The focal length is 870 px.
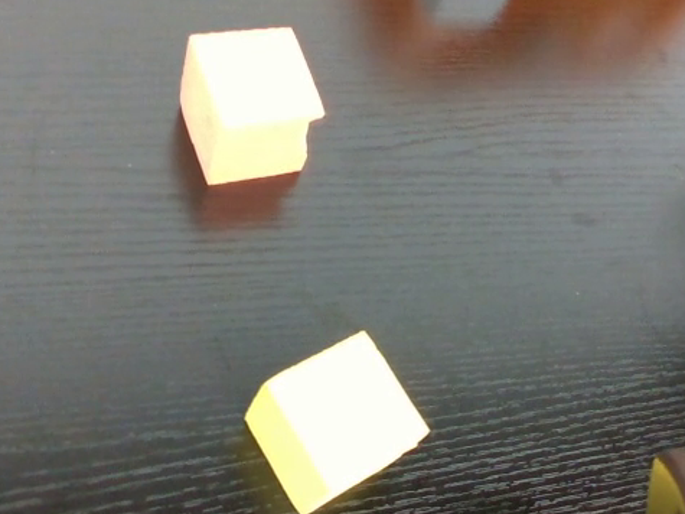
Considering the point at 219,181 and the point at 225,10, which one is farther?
the point at 225,10

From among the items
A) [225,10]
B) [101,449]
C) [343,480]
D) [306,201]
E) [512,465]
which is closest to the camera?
[343,480]

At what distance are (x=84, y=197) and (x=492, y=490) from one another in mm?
170

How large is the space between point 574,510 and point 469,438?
0.142 ft

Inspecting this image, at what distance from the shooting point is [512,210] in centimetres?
35.1

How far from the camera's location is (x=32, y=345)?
0.273 metres

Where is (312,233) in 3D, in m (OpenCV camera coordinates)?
(-0.011, -0.009, 0.320)

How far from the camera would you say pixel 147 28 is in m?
0.345

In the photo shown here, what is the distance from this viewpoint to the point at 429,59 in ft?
1.242

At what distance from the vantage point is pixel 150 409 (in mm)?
272

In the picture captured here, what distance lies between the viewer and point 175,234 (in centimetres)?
30.5

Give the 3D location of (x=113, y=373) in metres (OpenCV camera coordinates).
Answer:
(-0.072, 0.036, 0.275)

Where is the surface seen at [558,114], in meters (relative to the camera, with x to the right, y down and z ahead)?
(0.095, -0.063, 0.384)

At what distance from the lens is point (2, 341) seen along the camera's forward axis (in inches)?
10.68

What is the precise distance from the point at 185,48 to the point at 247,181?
6.3 cm

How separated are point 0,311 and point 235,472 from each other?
0.088 metres

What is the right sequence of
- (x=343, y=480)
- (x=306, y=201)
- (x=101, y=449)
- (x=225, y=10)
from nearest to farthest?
(x=343, y=480) < (x=101, y=449) < (x=306, y=201) < (x=225, y=10)

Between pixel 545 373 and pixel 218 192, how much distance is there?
0.137 m

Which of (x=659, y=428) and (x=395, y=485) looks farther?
(x=659, y=428)

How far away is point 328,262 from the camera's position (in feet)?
1.036

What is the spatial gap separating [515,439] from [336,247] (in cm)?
9.4

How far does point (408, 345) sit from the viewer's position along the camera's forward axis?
307 mm

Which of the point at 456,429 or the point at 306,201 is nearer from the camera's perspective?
the point at 456,429
